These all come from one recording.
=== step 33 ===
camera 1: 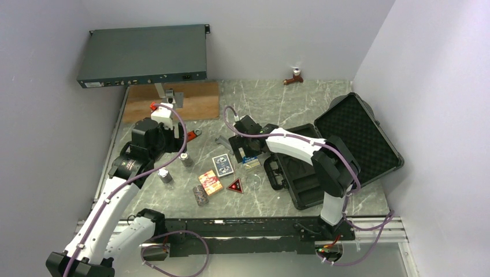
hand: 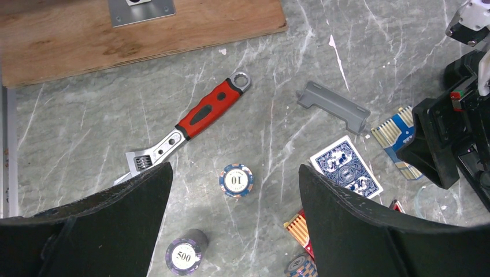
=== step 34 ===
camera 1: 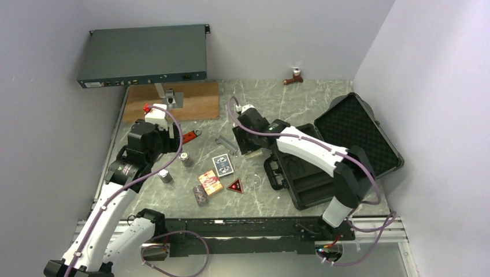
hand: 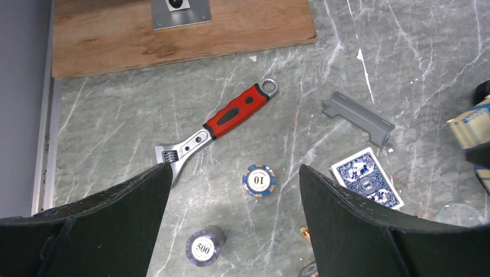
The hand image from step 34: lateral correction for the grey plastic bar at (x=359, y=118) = right
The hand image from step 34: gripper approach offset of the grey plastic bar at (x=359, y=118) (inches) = 7.4
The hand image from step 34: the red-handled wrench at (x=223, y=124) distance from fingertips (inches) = 9.1
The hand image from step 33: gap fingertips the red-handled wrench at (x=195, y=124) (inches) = 8.7
